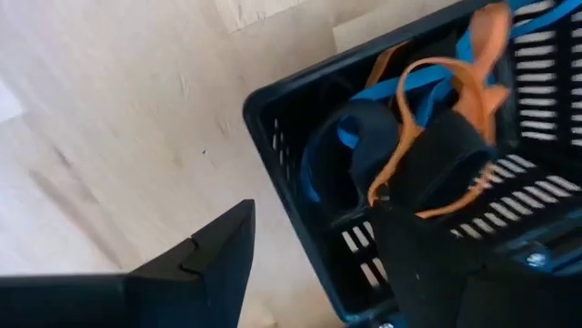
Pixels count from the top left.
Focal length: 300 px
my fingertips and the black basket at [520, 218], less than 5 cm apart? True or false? False.
